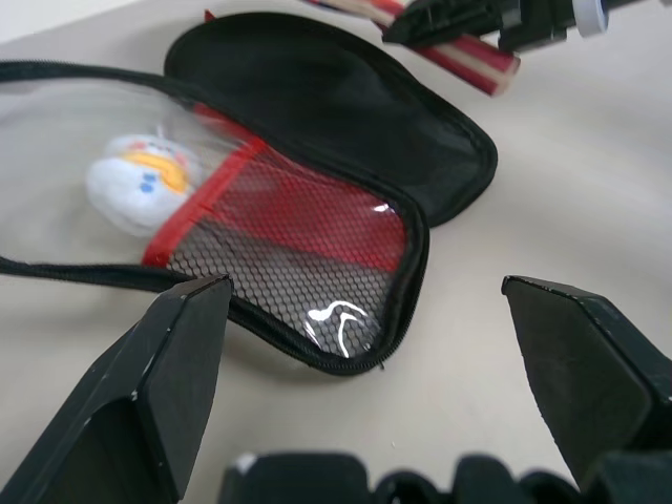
distant one of the point at [356, 242], the point at [351, 317] ... the point at [356, 242]
farther one between the point at [444, 188] and the point at [334, 237] ... the point at [444, 188]
closer one (the point at [201, 422], the point at [407, 302]) ... the point at [201, 422]
the small white plush charm near [141, 189] distance from viewpoint ... 19 centimeters
